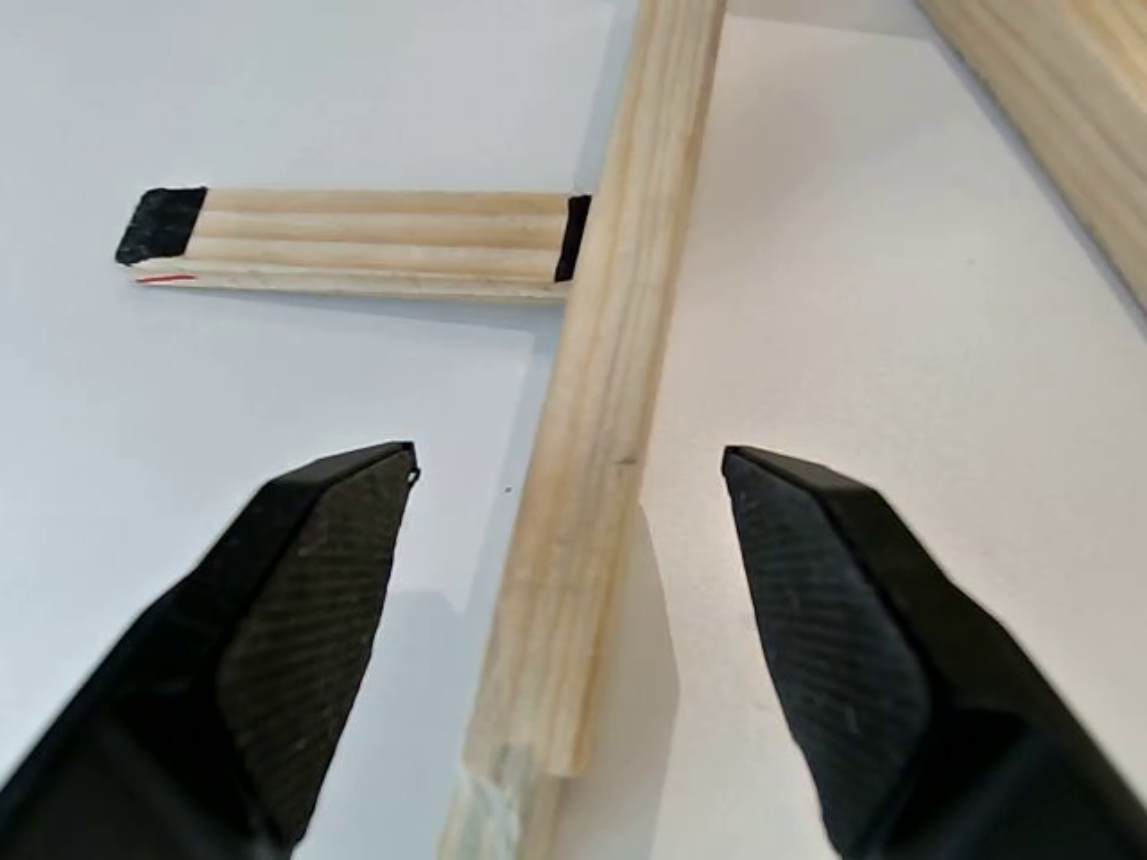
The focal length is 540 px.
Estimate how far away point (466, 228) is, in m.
0.14
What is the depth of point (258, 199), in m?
0.15
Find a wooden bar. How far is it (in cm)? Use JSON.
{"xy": [527, 742], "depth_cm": 8.8}
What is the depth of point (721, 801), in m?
0.11
